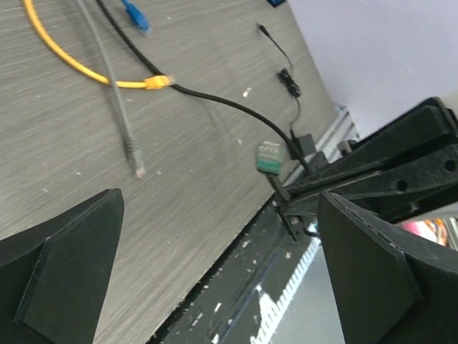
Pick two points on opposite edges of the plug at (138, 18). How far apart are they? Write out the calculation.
Physical size: about 3.8 cm
Opposite edges: (126, 5), (149, 31)
Size in the image = sqrt((149 - 126)^2 + (31 - 5)^2) = 35 px
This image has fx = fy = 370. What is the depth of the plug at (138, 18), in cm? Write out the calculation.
Distance = focal length * physical size / size in the image = 370 * 3.8 / 35 = 40.2 cm
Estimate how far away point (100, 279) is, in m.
0.121
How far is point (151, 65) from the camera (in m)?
0.440
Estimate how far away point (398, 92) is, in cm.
78.8
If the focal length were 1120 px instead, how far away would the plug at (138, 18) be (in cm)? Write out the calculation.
Distance = focal length * physical size / size in the image = 1120 * 3.8 / 35 = 121.6 cm
